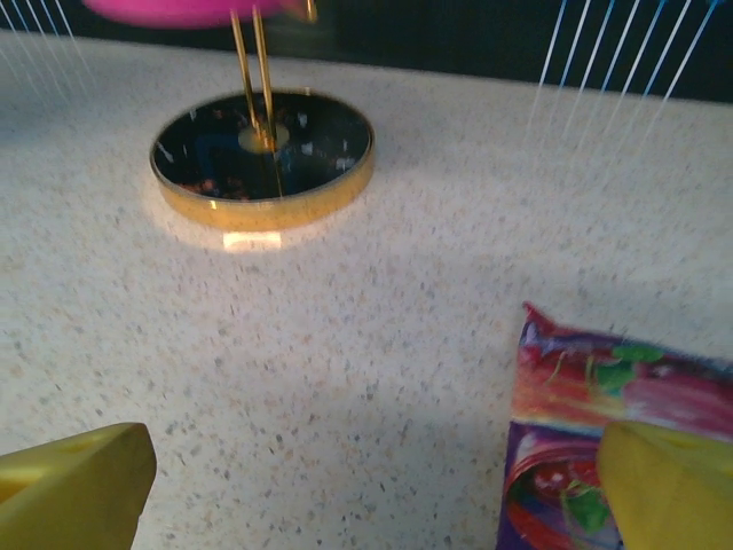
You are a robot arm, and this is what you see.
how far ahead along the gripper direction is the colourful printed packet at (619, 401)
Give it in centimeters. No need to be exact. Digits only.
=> 6
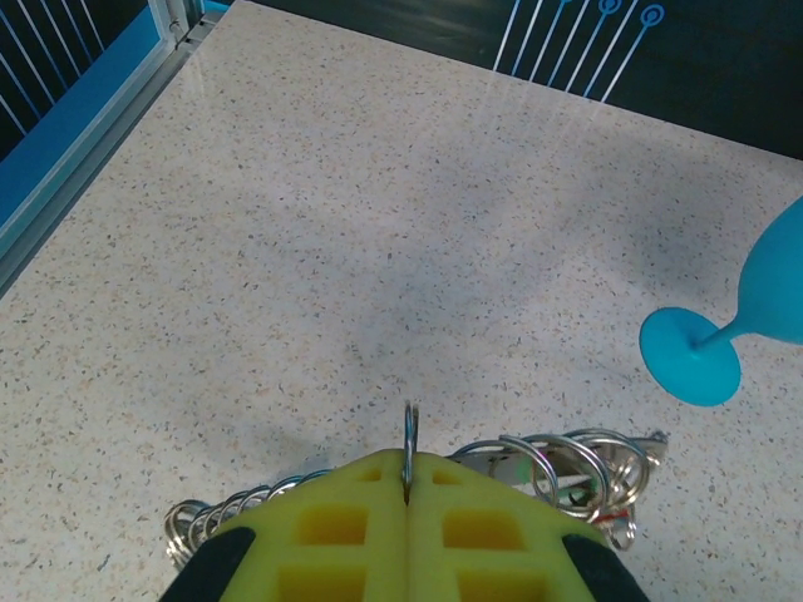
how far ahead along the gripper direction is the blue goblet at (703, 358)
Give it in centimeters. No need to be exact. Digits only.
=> 22
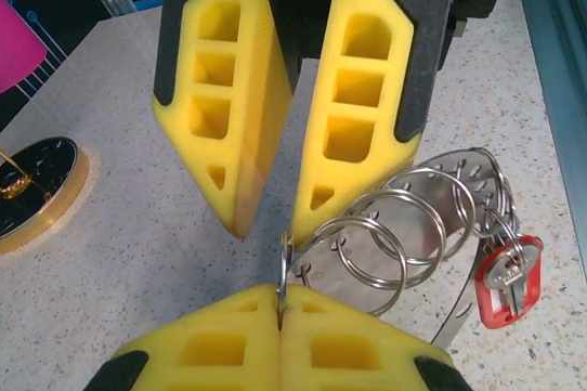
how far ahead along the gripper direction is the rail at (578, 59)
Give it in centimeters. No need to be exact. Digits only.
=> 28
